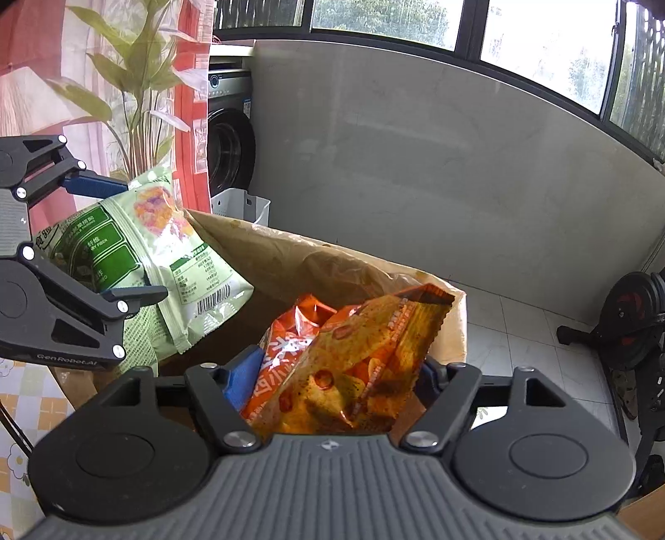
- camera range to pixel (463, 202): 1245 mm
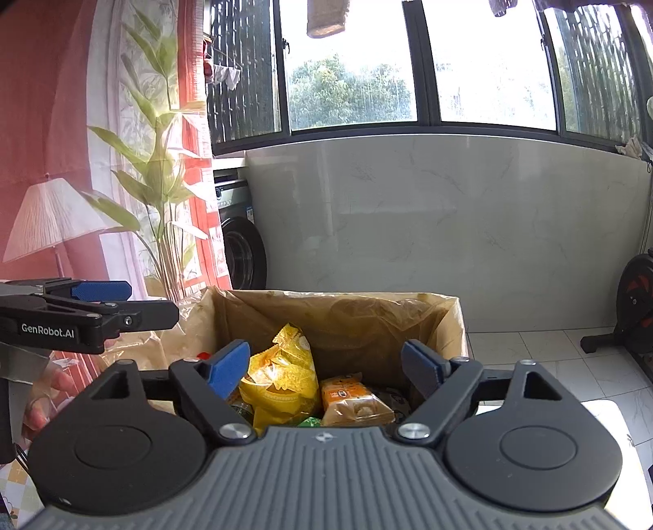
- camera range to pixel (476, 150): 1161 mm
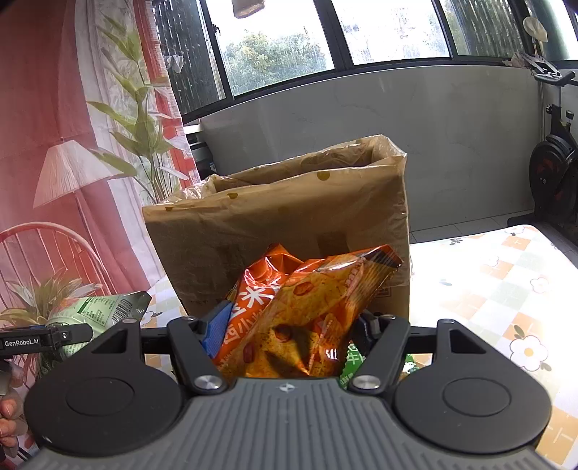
- camera range to pixel (420, 203): 1477 mm
